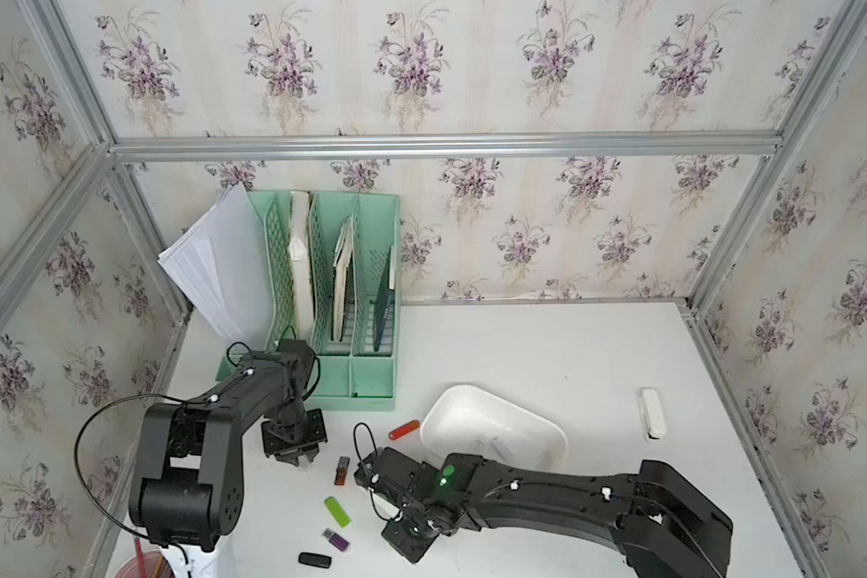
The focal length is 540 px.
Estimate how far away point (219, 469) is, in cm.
52.5
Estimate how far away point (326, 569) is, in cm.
85.8
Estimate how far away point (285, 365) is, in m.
0.726
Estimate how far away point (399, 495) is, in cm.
66.1
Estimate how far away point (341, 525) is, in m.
0.902
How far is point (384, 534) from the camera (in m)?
0.750
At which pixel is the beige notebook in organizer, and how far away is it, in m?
(339, 287), 1.033 m
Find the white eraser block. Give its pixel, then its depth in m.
(653, 411), 1.010 m
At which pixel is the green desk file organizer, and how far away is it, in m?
(331, 285), 1.028 m
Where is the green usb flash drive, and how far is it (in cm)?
(339, 513), 91.2 cm
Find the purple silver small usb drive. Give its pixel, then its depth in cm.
(337, 540), 88.5 cm
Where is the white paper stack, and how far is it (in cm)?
(237, 289), 99.2 cm
